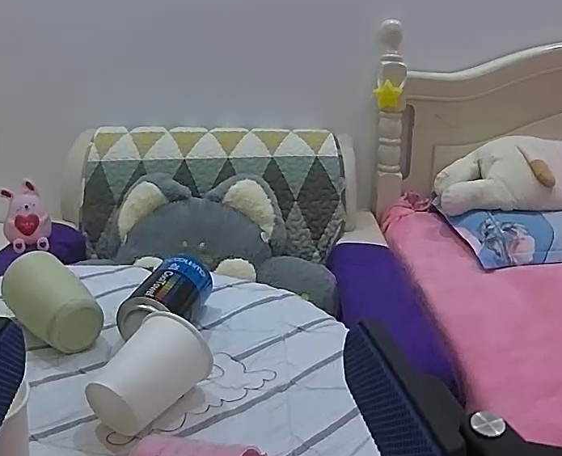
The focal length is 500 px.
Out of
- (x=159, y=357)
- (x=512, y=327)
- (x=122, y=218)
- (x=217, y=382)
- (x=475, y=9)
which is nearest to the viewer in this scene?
(x=159, y=357)

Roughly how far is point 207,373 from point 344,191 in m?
0.866

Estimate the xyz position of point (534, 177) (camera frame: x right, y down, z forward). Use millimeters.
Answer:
(624, -109, 1099)

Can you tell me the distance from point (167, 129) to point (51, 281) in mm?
887

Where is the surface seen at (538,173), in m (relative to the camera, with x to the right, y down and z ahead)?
(0.637, -0.119, 1.099)

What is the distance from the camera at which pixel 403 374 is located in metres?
0.102

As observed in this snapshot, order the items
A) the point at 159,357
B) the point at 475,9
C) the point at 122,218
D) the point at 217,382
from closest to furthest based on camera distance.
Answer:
the point at 159,357 < the point at 217,382 < the point at 122,218 < the point at 475,9

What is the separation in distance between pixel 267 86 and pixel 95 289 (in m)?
0.871

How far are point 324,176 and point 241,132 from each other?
0.820ft

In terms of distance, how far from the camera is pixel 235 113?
1.298 meters

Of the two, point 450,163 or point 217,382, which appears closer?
point 217,382

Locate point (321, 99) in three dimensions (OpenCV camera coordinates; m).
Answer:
(0.113, -0.334, 1.288)

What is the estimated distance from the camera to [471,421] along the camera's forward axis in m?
0.087

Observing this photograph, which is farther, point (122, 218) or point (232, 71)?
point (232, 71)

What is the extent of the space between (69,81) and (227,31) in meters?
0.468

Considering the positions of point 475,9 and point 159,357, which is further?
point 475,9

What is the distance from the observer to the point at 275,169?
1.190 meters

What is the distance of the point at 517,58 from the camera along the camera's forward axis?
121.3 cm

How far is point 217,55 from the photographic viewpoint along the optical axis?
1244mm

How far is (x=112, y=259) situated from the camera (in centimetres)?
108.5

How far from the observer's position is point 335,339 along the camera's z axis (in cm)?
48.3

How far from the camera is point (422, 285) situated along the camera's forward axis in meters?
0.954

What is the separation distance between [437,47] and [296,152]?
491mm
